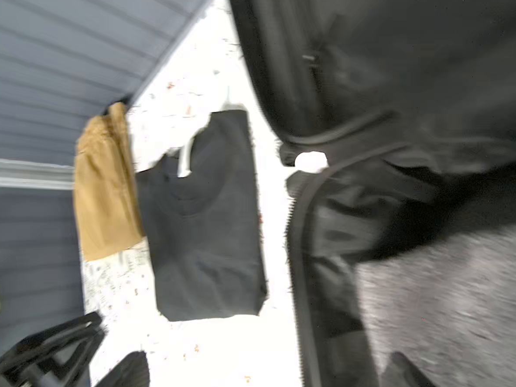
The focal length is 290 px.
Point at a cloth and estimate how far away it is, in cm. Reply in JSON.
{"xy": [107, 216], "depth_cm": 58.8}
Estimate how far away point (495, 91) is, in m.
0.117
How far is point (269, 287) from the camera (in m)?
0.341
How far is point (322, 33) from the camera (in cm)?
19.5
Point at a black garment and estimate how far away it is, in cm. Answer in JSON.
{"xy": [200, 209], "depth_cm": 40.0}
